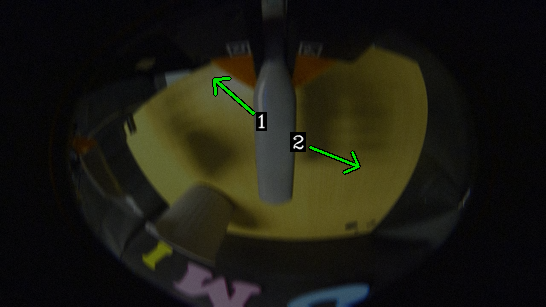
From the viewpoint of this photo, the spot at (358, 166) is 25.4 centimetres away.
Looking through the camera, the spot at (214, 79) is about 20.8 centimetres away.
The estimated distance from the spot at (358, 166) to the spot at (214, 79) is 35.6 centimetres.
